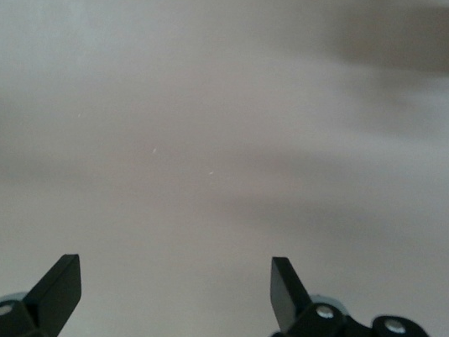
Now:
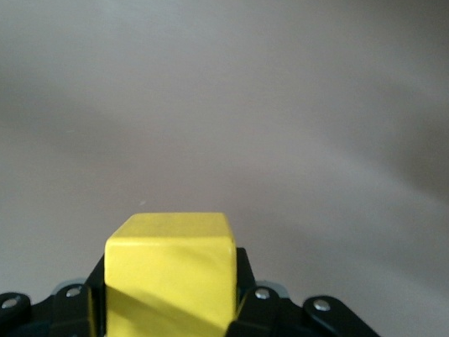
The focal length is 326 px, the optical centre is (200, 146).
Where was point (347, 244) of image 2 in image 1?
[319, 124]
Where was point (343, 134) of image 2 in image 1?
[287, 42]
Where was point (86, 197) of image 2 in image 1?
[110, 162]
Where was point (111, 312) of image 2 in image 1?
moved
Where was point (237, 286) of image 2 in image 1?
on the gripper
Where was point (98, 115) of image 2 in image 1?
[98, 94]
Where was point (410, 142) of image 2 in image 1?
[337, 30]
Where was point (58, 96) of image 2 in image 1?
[61, 90]
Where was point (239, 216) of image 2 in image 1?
[233, 133]
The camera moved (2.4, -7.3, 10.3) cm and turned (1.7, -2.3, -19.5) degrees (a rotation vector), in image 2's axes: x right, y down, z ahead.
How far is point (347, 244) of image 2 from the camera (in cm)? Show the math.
Match in image 1: (319, 124)
Lens distortion: small
Without the rotation = (319, 124) rotated by (-1.7, 2.3, 19.5) degrees = (333, 177)
Parallax in y = 177 − 244 = -67 px
Pixels from centre = 177 − 146 = 31 px
Depth = (focal length × move down − pixels from centre × move ahead) ÷ parallax = (326 × (-7.3) − 31 × 10.3) ÷ (-67) = (-2379.8 − 319.3) ÷ (-67) = -2699.1 ÷ (-67) = 40.3 cm
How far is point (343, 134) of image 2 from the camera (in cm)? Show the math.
Match in image 1: (287, 42)
Lens distortion: small
Without the rotation = (287, 42) rotated by (-1.7, 2.3, 19.5) degrees = (329, 88)
Parallax in y = 88 − 134 = -46 px
Pixels from centre = 88 − 146 = -58 px
Depth = (focal length × move down − pixels from centre × move ahead) ÷ parallax = (326 × (-7.3) − (-58) × 10.3) ÷ (-46) = (-2379.8 − (-597.4)) ÷ (-46) = -1782.4 ÷ (-46) = 38.7 cm
